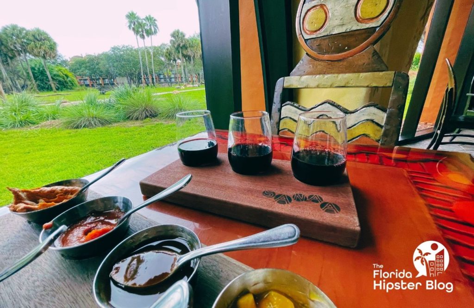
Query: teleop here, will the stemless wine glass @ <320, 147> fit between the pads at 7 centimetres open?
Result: no
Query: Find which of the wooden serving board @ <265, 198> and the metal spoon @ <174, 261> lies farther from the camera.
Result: the wooden serving board
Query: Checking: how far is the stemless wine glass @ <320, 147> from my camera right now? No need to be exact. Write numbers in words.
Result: twenty-nine centimetres
